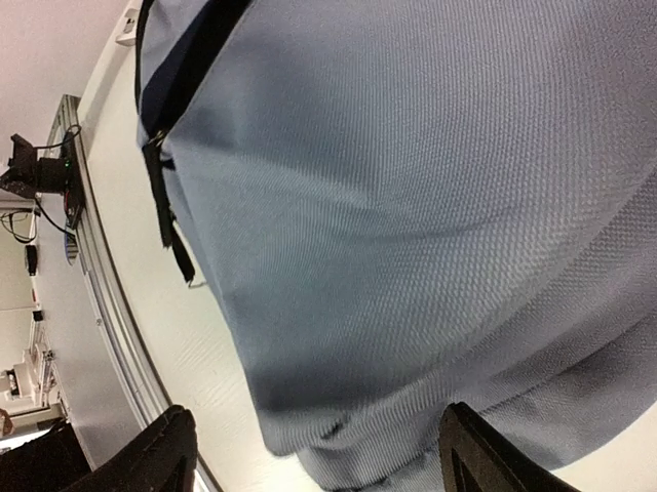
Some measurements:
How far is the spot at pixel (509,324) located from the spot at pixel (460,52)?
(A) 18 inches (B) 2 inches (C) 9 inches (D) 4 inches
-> (D) 4 inches
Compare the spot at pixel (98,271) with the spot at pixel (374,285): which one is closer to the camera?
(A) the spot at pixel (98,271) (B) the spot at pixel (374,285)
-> (B) the spot at pixel (374,285)
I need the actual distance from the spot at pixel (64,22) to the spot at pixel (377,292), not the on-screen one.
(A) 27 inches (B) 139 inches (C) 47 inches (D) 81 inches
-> (A) 27 inches
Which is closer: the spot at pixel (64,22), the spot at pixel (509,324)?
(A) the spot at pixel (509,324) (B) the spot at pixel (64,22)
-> (A) the spot at pixel (509,324)
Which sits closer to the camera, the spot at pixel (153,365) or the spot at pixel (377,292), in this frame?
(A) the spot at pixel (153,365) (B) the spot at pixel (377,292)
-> (B) the spot at pixel (377,292)
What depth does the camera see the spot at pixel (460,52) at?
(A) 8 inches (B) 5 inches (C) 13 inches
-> (B) 5 inches
